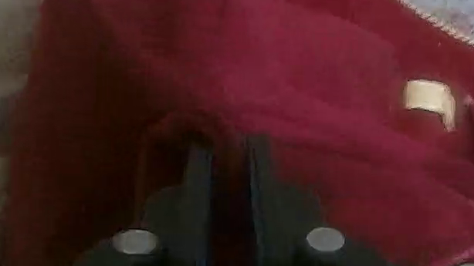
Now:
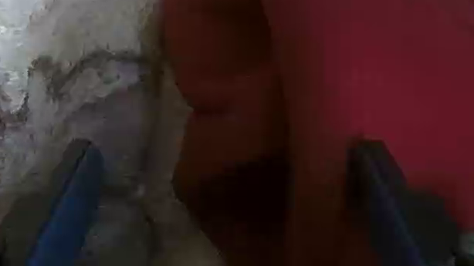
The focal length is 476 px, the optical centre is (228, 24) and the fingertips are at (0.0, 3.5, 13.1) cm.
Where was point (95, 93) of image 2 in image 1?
out of view
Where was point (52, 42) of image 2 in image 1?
out of view
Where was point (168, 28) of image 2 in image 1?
[12, 241]
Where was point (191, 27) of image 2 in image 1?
[39, 236]
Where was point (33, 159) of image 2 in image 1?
out of view
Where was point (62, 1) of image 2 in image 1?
out of view
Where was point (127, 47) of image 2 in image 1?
out of view
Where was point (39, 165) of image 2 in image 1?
out of view
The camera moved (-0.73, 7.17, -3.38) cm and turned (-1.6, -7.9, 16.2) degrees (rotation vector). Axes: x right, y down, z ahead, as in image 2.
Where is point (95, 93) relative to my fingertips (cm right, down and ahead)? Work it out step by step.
In image 1: out of view, so can't triangulate
Depth ≈ 13.7 cm
Right of the camera ≈ -4.0 cm
Down from the camera ≈ 2.1 cm
From the fingertips = (right, down, depth) - fingertips = (-4.0, 2.1, 13.7) - (0.0, 3.5, 13.1) = (-4.0, -1.4, 0.6) cm
Is that point where the fingertips would close? maybe
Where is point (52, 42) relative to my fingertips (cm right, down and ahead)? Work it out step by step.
In image 1: out of view, so can't triangulate
Depth ≈ 15.0 cm
Right of the camera ≈ -5.8 cm
Down from the camera ≈ 0.6 cm
From the fingertips = (right, down, depth) - fingertips = (-5.8, 0.6, 15.0) - (0.0, 3.5, 13.1) = (-5.8, -2.9, 1.9) cm
Is that point where the fingertips would close? no
